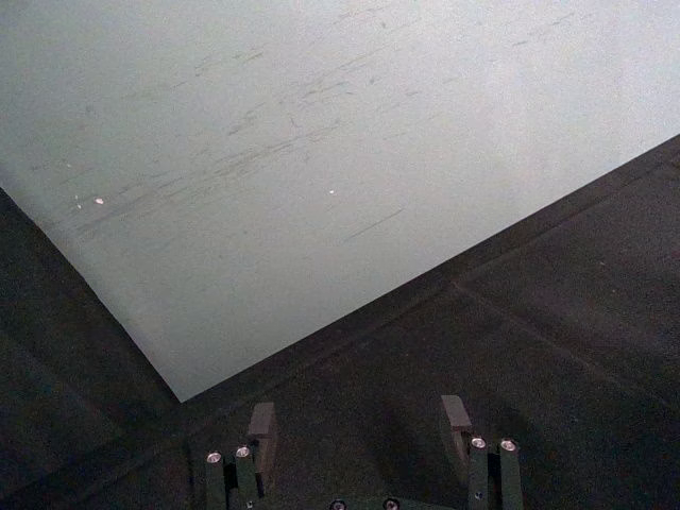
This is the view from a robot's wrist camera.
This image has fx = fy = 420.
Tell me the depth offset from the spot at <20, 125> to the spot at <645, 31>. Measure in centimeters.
About 29.2 cm
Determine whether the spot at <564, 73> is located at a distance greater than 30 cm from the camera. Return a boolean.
True
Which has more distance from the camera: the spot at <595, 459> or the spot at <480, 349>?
The spot at <480, 349>
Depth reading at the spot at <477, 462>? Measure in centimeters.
About 14.4 cm
